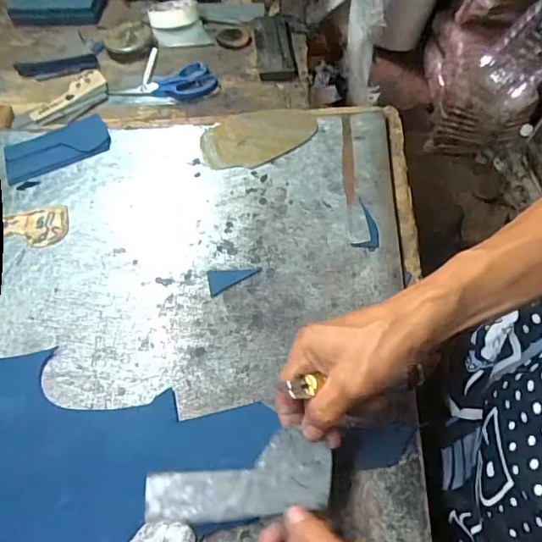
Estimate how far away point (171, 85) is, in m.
0.714
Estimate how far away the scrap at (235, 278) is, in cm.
51.3
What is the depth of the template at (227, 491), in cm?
35.4
